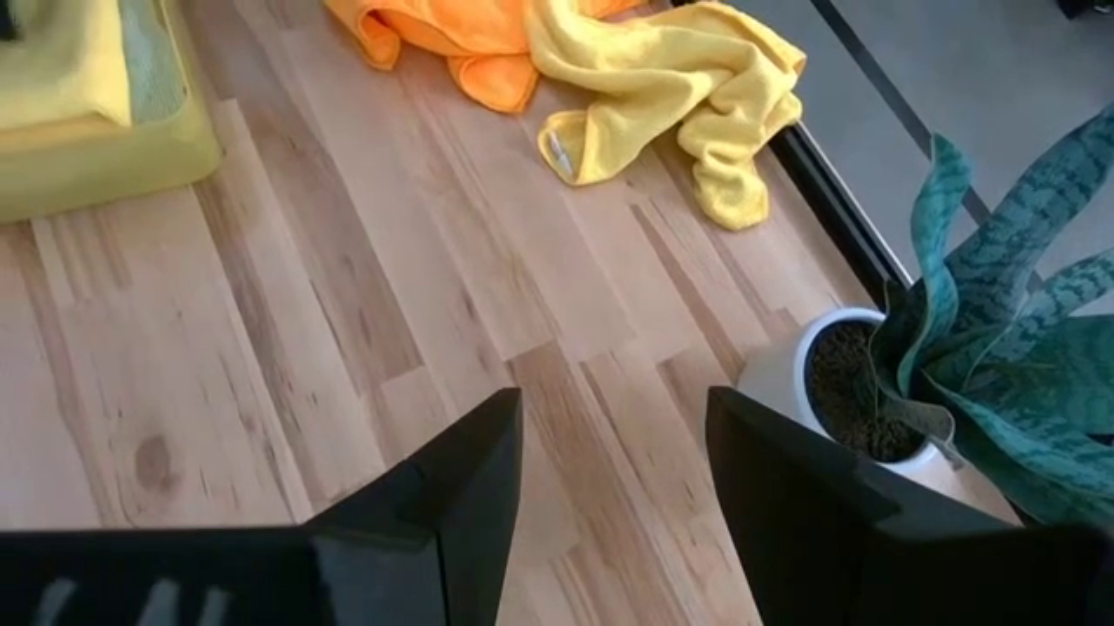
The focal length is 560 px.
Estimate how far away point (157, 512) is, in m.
0.30
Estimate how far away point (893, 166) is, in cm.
171.0
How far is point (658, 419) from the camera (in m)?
0.37
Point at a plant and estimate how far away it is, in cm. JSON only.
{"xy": [975, 261], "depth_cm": 27.0}
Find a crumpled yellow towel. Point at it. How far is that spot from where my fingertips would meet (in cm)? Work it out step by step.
Where the fingertips would meet: at (622, 409), depth: about 10.9 cm
Crumpled yellow towel: at (677, 96), depth: about 40.0 cm
Forward = object depth - fingertip depth = 40.0 - 10.9 = 29.1 cm
Right of the fingertips: about 6.8 cm
Down from the fingertips: about -17.3 cm
Total distance = sqrt(forward^2 + right^2 + down^2) = sqrt(29.1^2 + 6.8^2 + (-17.3)^2) = 34.5 cm
